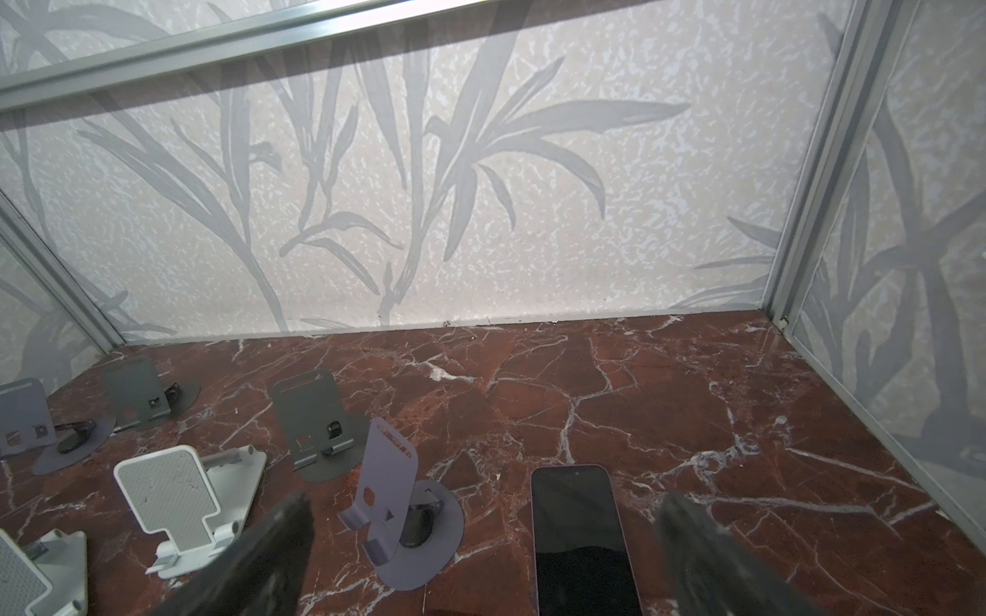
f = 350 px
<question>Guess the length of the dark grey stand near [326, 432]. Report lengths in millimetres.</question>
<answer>112 mm</answer>
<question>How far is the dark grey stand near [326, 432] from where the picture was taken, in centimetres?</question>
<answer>35.0 cm</answer>
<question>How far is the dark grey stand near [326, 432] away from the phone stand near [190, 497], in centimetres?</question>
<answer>11.5 cm</answer>
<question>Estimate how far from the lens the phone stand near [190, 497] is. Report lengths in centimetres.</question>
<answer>30.2 cm</answer>
